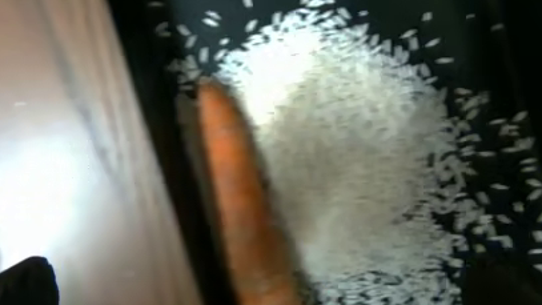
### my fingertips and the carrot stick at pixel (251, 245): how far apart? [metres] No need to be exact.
approx 0.10 metres

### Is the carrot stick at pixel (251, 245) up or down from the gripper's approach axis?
down

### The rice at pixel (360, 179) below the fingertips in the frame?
no

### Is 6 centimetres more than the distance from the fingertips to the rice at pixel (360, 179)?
no

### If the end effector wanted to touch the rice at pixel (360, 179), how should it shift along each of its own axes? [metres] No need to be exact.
right: 0.05 metres, then down: 0.04 metres, then forward: 0.11 metres

